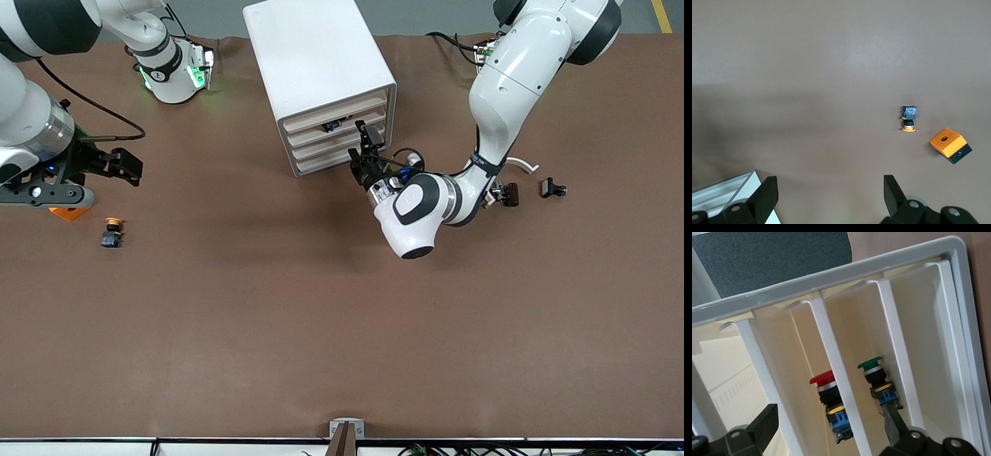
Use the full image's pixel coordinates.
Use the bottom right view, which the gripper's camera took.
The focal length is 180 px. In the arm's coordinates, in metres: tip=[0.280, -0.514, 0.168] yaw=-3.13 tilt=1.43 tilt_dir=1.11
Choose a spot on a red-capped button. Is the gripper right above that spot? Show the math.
Red-capped button: pixel (822, 379)
Going straight down, the gripper lands at: (973, 363)
Offset right in the picture ≈ -0.040 m
Offset up in the picture ≈ -0.028 m
Picture right, in the arm's axes = (cos(yaw), sin(yaw)) = (cos(-3.13), sin(-3.13)) = (-1.000, -0.012)
Picture up, in the arm's axes = (-sin(yaw), cos(yaw)) = (0.012, -1.000)
Move = offset right · picture right + offset up · picture up = -0.040 · (-1.000, -0.012) + (-0.028) · (0.012, -1.000) = (0.040, 0.028) m
Goal = tip + move = (0.280, -0.514) + (0.040, 0.028) = (0.320, -0.486) m
Distance to move = √(0.040² + 0.028²) = 0.049 m
Lined up (within 0.02 m)? 0.049 ≥ 0.02, so no
